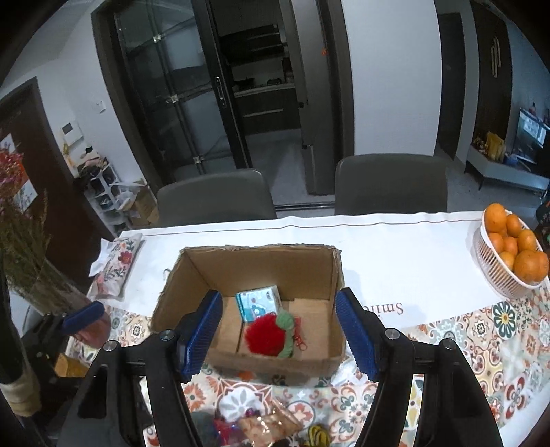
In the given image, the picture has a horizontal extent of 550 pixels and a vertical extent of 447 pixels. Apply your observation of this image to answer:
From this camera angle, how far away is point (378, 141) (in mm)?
1112

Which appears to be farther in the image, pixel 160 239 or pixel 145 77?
pixel 145 77

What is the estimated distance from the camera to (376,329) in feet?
0.26

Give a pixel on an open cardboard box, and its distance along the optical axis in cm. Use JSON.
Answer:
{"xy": [261, 265], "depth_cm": 31.1}

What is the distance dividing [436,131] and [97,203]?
8.853ft

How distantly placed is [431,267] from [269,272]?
349mm

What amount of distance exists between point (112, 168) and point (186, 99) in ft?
2.98

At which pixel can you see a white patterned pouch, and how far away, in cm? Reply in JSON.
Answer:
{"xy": [118, 268], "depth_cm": 46.7}

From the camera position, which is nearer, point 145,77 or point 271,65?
point 145,77

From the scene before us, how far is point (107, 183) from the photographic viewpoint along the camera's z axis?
130.2 centimetres

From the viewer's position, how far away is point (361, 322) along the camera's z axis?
3.32 inches

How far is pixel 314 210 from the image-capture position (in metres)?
1.69

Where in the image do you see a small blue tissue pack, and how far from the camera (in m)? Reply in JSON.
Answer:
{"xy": [257, 303], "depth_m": 0.333}

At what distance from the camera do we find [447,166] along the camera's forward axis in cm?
184.6

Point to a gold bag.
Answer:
(275,425)

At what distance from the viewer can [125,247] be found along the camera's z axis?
1.679ft

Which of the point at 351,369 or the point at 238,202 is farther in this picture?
the point at 238,202

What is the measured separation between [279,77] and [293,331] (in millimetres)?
3470

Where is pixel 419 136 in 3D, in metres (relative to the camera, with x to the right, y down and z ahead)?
(0.904, -0.640, 1.020)

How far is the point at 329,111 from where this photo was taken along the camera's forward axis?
1230 mm

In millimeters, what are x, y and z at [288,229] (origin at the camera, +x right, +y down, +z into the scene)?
(26, -17, 518)
